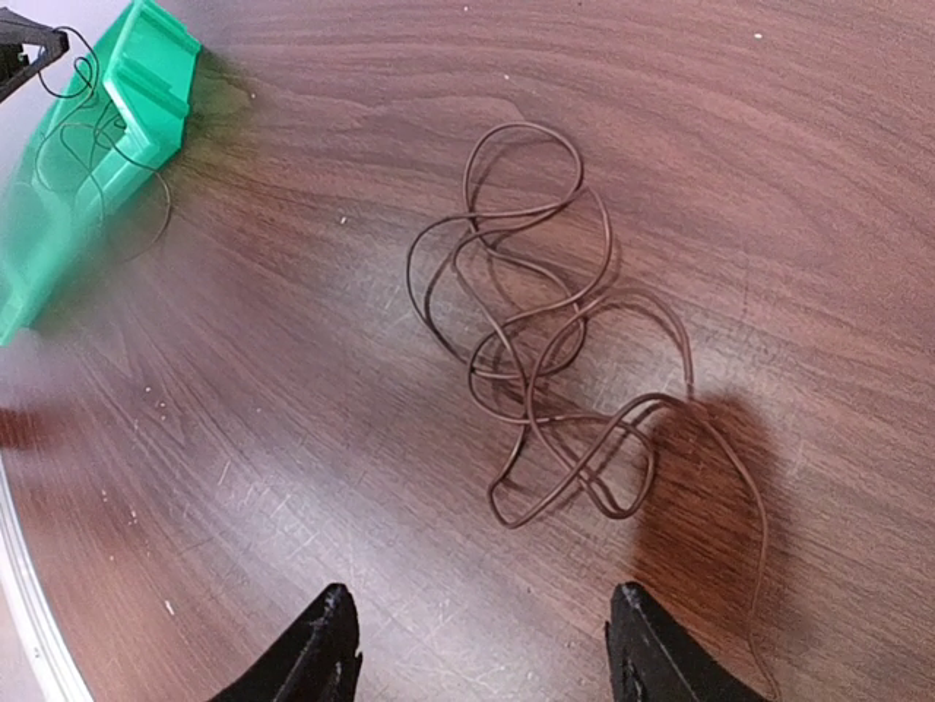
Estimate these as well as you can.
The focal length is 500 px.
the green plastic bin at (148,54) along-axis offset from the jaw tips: 10.7 in
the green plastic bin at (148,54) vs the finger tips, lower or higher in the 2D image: higher
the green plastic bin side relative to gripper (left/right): left
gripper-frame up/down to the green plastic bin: up 7.1 in
